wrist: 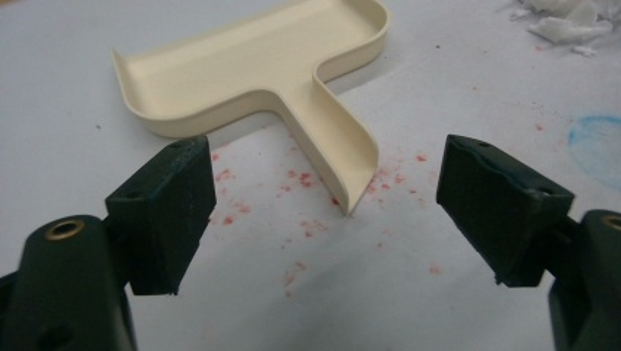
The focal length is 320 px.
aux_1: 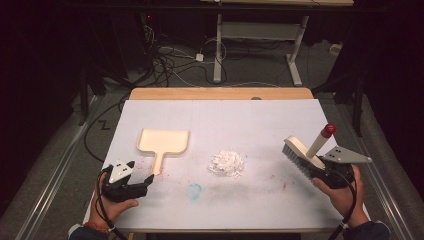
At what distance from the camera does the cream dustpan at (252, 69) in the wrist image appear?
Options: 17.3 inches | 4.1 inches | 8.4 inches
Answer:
8.4 inches
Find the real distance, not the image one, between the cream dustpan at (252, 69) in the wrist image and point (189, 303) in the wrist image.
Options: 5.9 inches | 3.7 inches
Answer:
5.9 inches
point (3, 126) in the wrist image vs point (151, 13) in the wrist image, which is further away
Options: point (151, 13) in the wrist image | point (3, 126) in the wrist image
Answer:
point (151, 13) in the wrist image
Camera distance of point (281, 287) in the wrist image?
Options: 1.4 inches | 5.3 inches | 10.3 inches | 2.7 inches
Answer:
5.3 inches
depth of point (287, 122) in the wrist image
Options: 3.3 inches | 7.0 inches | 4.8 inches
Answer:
7.0 inches
